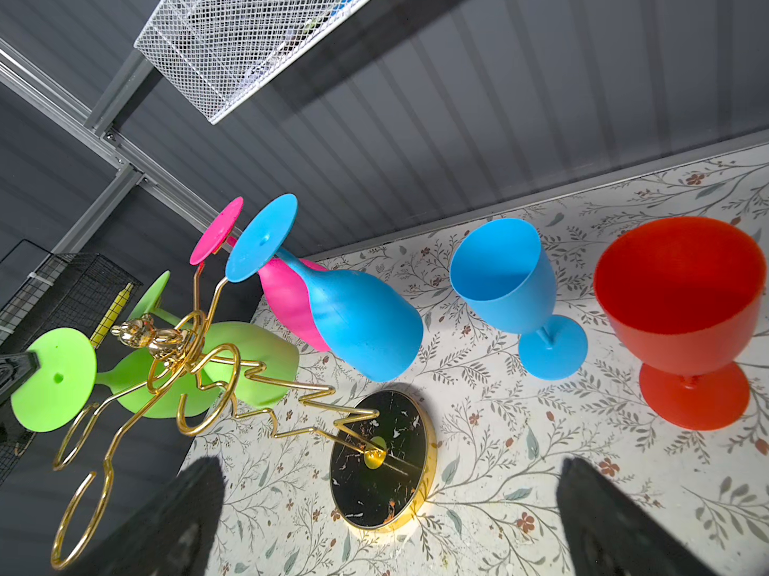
### If a spotlight sweeping sideways lit the red goblet at pixel (680, 277) first and then the blue goblet at pixel (500, 270), which way was it moving, right or left?
Left

### Suppose the blue goblet at pixel (500, 270) stays put and the red goblet at pixel (680, 277) gets nudged toward it. Seen from the camera, does the red goblet at pixel (680, 277) slide right or left?
Left

